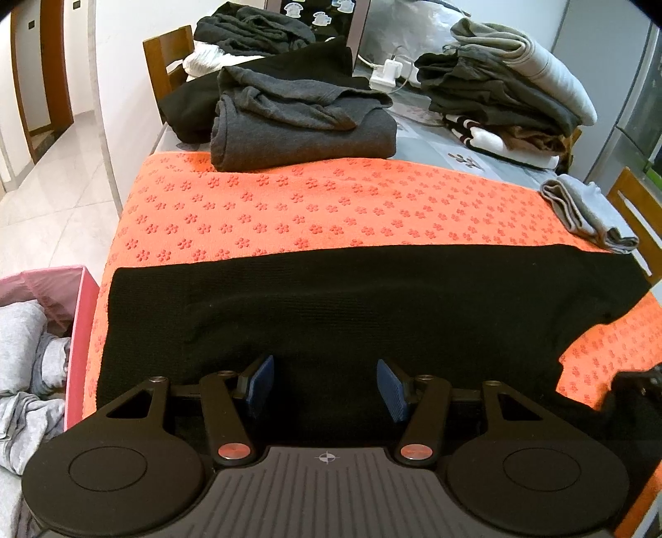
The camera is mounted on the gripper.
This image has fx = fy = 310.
How far does the spot at [433, 139] lie from the point of view of this shot? (in inches) 18.3 inches
What's the distance from my viewpoint to the spot at [285, 462]? (in inches) 2.2 inches
How far off is the spot at [335, 313] from whoever took this picture? (in inches) 7.5 inches
What is the direct line distance between the spot at [433, 139] and the spot at [335, 313]? (in inches) 16.7 inches
Tell me the distance from the viewpoint to the spot at [165, 62]. (in inches) 15.8 inches
